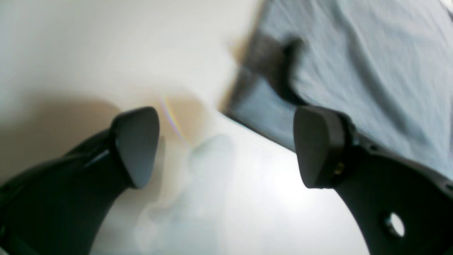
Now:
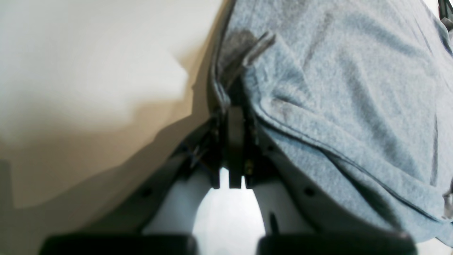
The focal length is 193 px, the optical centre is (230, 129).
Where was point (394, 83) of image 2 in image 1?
[387, 66]
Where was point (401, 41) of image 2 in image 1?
[391, 28]
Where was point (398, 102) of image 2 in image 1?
[392, 83]
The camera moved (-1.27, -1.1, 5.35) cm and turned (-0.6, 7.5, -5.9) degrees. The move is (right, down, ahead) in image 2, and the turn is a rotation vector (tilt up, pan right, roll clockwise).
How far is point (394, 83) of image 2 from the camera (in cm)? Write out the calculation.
Same point in image 1: (387, 66)
Lens distortion: small
Corrected for the turn = (387, 66) rotated by (0.6, -7.5, 5.9) degrees = (354, 83)
Disparity in x = 354 − 394 = -40 px
Pixels from centre = 354 − 230 = 124 px
Depth = (focal length × move right − pixels from centre × move ahead) / disparity = (193 × (-1.27) − 124 × 5.35) / (-40) = (-245.11 − 663.4) / (-40) = -908.51 / (-40) = 22.7 cm
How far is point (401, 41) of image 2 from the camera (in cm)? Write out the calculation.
Same point in image 1: (391, 28)
Lens distortion: small
Corrected for the turn = (391, 28) rotated by (0.6, -7.5, 5.9) degrees = (361, 49)
Disparity in x = 361 − 401 = -40 px
Pixels from centre = 361 − 230 = 131 px
Depth = (focal length × move right − pixels from centre × move ahead) / disparity = (193 × (-1.27) − 131 × 5.35) / (-40) = (-245.11 − 700.85) / (-40) = -945.96 / (-40) = 23.6 cm
